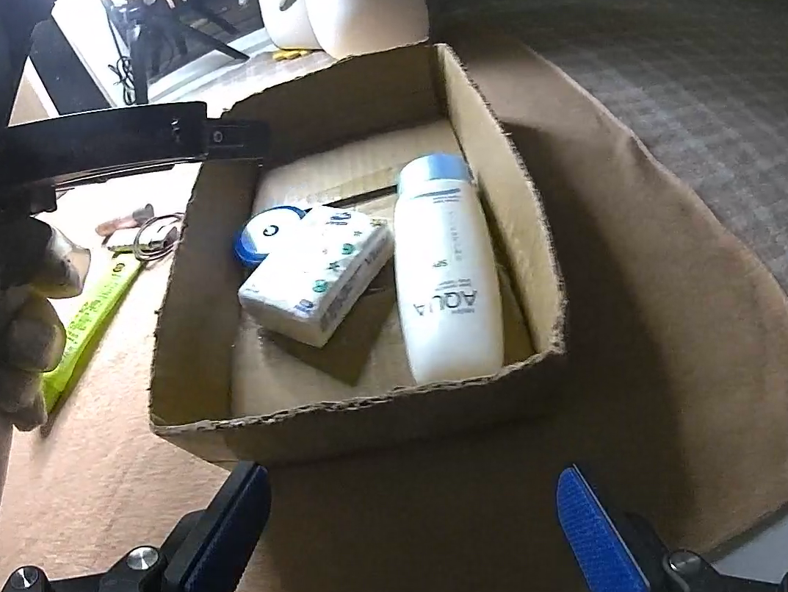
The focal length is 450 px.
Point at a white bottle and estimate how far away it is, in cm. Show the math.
Pixel: (444, 263)
Opposite edges: (395, 273), (493, 260)
Span in pixels = sqrt((493 - 395)**2 + (273 - 260)**2) = 99 px
True span ~ 4.6 cm
Depth = focal length * true span / span in pixels = 450 * 4.6 / 99 = 20.9 cm
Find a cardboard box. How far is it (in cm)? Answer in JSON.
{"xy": [236, 389], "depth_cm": 22.8}
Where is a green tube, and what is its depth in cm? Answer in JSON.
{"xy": [106, 290], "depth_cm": 29.8}
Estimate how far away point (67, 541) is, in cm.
21.0
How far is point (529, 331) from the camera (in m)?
0.205
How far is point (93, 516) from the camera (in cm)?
21.5
